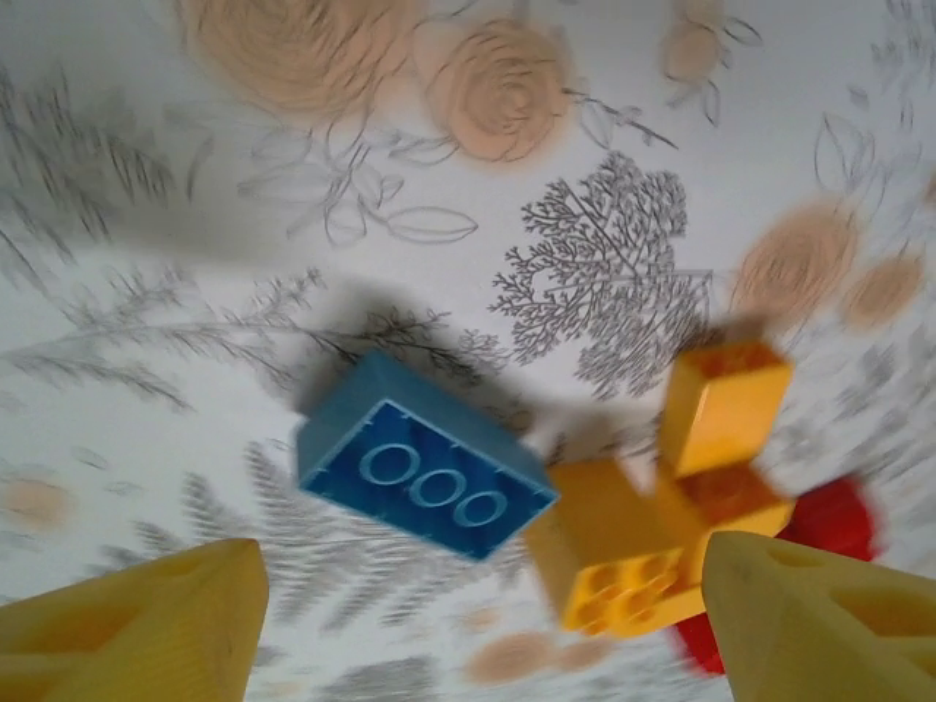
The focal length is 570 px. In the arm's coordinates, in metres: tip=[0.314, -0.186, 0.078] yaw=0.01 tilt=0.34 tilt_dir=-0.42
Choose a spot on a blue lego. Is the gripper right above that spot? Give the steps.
Blue lego: at (391, 449)
Spot straight below the gripper: (419, 399)
Error right in the image ≈ -0.008 m
Error up in the image ≈ -0.013 m
Image right, in the arm's axes = (cos(yaw), sin(yaw)) = (cos(0.01), sin(0.01)) = (1.000, 0.010)
Image up, in the arm's axes = (-sin(yaw), cos(yaw)) = (-0.010, 1.000)
Move = error right × image right + error up × image up = -0.008 × (1.000, 0.010) + (-0.013) × (-0.010, 1.000) = (-0.008, -0.013) m
Goal = tip + move = (0.314, -0.186) + (-0.008, -0.013) = (0.306, -0.199) m
Distance to move = √((-0.008)² + (-0.013)²) = 0.015 m
Lined up (within 0.02 m)? 0.015 < 0.02, so yes
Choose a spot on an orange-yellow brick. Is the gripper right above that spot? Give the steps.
Orange-yellow brick: at (603, 552)
Spot straight below the gripper: (419, 399)
Error right in the image ≈ 0.043 m
Error up in the image ≈ -0.054 m
Image right, in the arm's axes = (cos(yaw), sin(yaw)) = (cos(0.01), sin(0.01)) = (1.000, 0.010)
Image up, in the arm's axes = (-sin(yaw), cos(yaw)) = (-0.010, 1.000)
Move = error right × image right + error up × image up = 0.043 × (1.000, 0.010) + (-0.054) × (-0.010, 1.000) = (0.044, -0.054) m
Goal = tip + move = (0.314, -0.186) + (0.044, -0.054) = (0.358, -0.240) m
Distance to move = √(0.044² + (-0.054)²) = 0.070 m
Lined up (within 0.02 m)? 0.070 ≥ 0.02, so no
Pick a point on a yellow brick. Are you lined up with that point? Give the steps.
Yellow brick: at (726, 388)
Spot straight below the gripper: (419, 399)
Error right in the image ≈ 0.089 m
Error up in the image ≈ -0.021 m
Image right, in the arm's axes = (cos(yaw), sin(yaw)) = (cos(0.01), sin(0.01)) = (1.000, 0.010)
Image up, in the arm's axes = (-sin(yaw), cos(yaw)) = (-0.010, 1.000)
Move = error right × image right + error up × image up = 0.089 × (1.000, 0.010) + (-0.021) × (-0.010, 1.000) = (0.089, -0.020) m
Goal = tip + move = (0.314, -0.186) + (0.089, -0.020) = (0.403, -0.206) m
Distance to move = √(0.089² + (-0.020)²) = 0.091 m
Lined up (within 0.02 m)? 0.091 ≥ 0.02, so no
